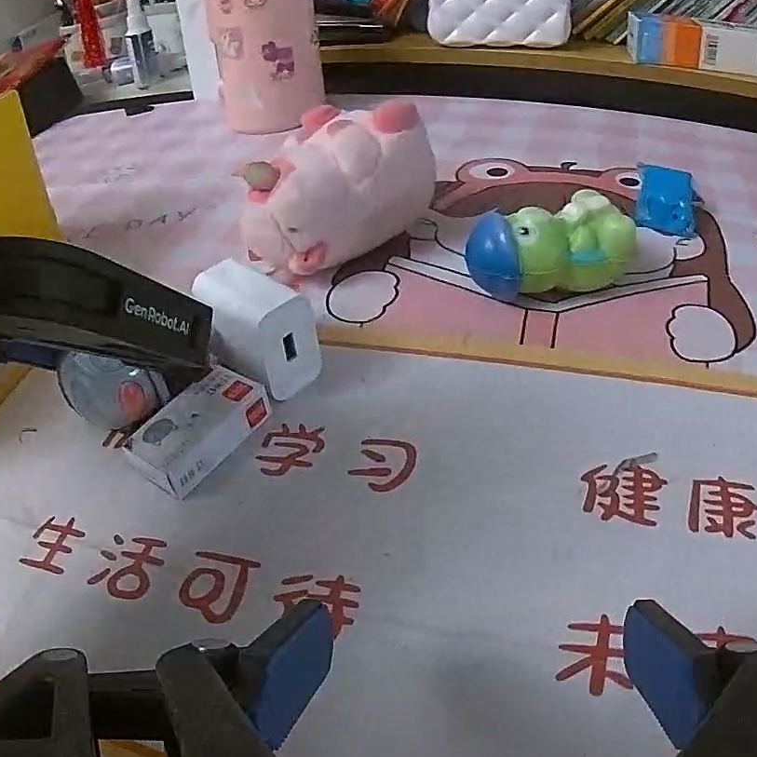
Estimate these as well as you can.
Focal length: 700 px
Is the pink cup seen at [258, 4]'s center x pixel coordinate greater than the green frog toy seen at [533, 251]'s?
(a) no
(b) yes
(a) no

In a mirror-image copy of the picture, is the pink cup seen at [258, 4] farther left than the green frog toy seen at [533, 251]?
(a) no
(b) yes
(a) no

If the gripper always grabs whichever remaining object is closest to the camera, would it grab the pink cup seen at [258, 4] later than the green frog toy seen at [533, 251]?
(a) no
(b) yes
(b) yes

